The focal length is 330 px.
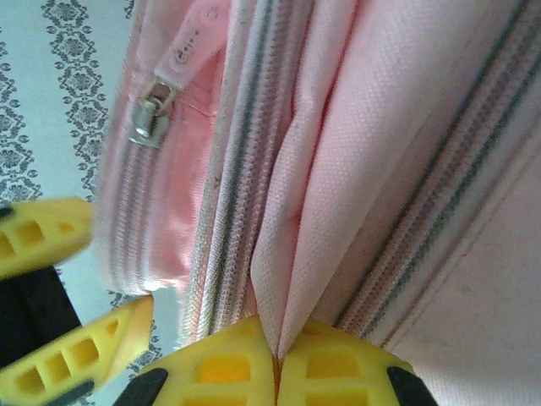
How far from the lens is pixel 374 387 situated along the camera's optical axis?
0.06 metres

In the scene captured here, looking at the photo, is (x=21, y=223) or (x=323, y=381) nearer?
(x=323, y=381)

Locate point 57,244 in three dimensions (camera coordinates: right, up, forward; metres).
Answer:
(-0.093, -0.016, 0.144)

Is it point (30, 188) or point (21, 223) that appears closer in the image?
point (21, 223)

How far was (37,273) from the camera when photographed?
183mm

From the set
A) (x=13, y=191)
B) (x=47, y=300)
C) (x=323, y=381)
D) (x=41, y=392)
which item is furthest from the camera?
(x=13, y=191)

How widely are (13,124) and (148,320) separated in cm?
59.0

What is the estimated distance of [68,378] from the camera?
0.14 metres

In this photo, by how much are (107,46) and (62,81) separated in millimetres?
105

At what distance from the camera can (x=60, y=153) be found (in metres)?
0.59

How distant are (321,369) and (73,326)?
0.17 metres

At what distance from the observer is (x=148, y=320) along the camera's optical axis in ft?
0.49

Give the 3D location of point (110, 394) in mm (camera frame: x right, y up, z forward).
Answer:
(-268, -314, 550)

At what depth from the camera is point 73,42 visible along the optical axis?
23.07 inches

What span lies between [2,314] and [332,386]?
17.8 centimetres

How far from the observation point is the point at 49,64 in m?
0.57

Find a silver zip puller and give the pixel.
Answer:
(150, 118)

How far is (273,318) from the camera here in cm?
7.4
